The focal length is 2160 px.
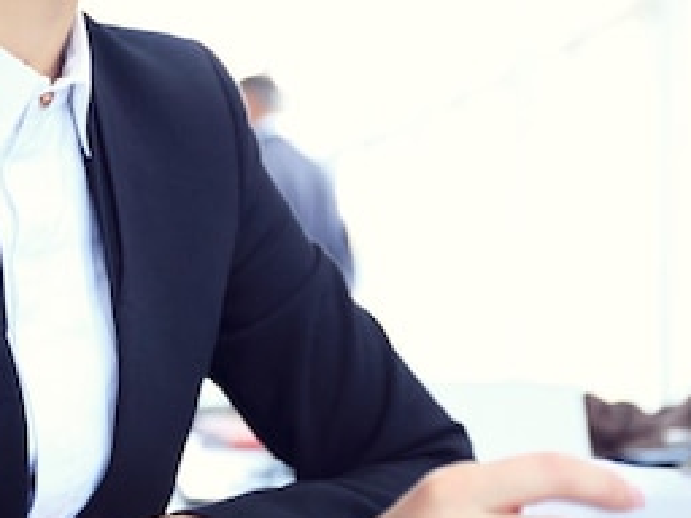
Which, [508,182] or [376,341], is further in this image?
[508,182]

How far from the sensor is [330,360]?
4.94 ft

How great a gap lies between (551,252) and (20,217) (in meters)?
8.15

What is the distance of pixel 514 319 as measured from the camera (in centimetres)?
980

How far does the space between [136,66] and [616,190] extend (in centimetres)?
726

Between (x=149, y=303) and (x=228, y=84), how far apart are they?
10.9 inches

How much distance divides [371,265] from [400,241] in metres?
0.71

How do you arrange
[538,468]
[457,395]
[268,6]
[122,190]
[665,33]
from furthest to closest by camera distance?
[268,6]
[665,33]
[457,395]
[122,190]
[538,468]

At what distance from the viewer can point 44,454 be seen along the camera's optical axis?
49.8 inches

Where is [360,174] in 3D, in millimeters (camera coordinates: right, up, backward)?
(89, 510, -12973)

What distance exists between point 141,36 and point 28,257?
280 mm

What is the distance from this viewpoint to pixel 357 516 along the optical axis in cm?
132

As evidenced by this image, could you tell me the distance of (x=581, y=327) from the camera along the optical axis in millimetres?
9135

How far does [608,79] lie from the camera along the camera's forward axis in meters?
8.62

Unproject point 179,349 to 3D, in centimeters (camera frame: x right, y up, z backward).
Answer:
(-10, -6, -133)

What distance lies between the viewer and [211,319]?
1371 mm

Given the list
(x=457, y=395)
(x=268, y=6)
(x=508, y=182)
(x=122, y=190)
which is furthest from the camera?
(x=268, y=6)

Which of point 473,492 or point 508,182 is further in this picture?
point 508,182

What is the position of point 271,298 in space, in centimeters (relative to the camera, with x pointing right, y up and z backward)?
(-5, -3, -151)

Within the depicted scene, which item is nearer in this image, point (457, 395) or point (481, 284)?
point (457, 395)

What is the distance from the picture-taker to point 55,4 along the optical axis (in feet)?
4.42

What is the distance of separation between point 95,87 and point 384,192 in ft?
36.4

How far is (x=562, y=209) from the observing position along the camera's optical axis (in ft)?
30.4
